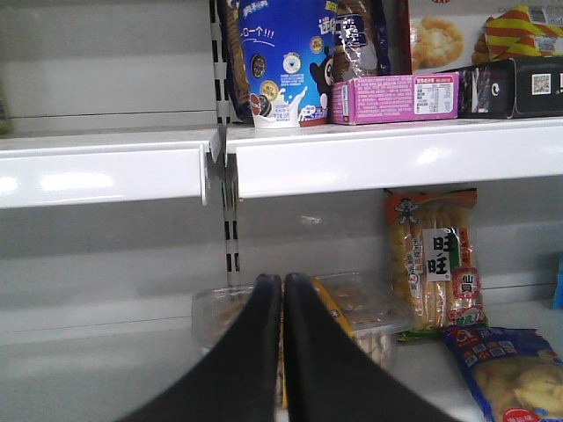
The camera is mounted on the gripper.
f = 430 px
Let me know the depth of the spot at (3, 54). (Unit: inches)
It's 21.5 in away.
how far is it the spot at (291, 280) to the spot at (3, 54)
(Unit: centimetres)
Around 59.2 cm.
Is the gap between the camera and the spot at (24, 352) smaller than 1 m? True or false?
True.
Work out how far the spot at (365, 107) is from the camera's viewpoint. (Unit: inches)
Somewhere near 12.9 in.
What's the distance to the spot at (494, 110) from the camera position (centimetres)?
Looks like 29.9 cm.
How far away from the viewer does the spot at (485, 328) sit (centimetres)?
54.4 cm from the camera.
